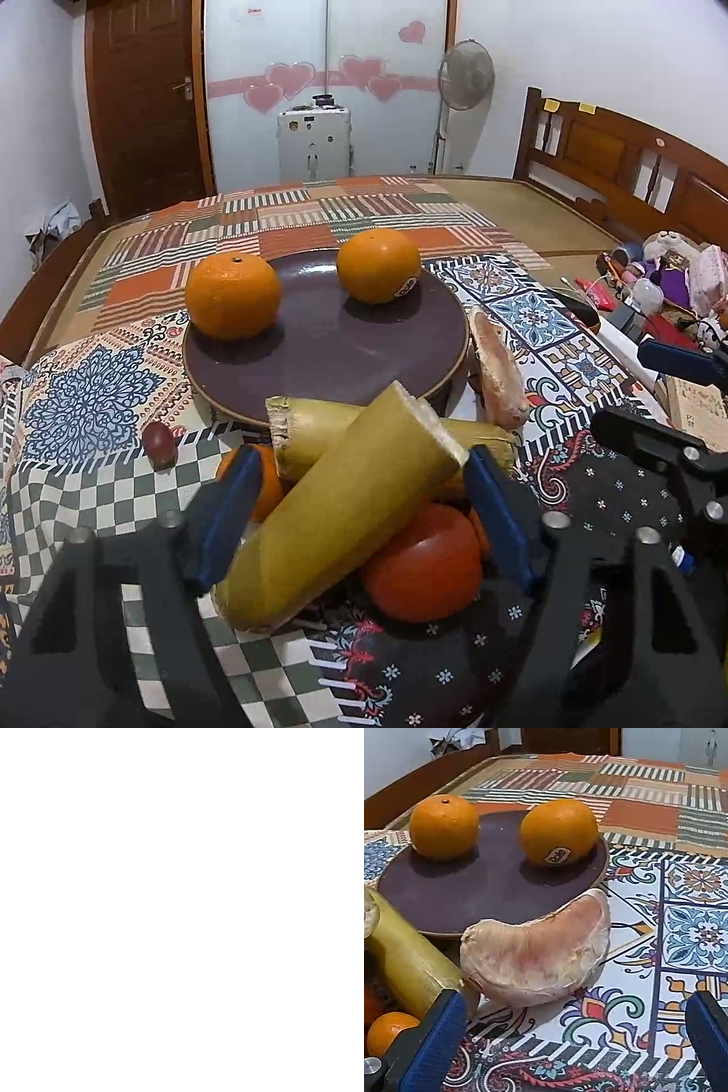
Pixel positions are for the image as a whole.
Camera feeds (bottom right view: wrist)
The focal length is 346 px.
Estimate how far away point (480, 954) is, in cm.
16.1
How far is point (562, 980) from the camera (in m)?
0.182
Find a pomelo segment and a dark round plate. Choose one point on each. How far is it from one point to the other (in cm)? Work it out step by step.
Pomelo segment: at (540, 950), depth ≈ 18.2 cm
Dark round plate: at (495, 883), depth ≈ 27.4 cm
Offset across the image ≈ 6.2 cm
Depth offset = 27.4 - 18.2 = 9.2 cm
Distance = sqrt(offset across the image^2 + depth offset^2) = sqrt(6.2^2 + 9.2^2) = 11.1 cm
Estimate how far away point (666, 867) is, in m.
0.298
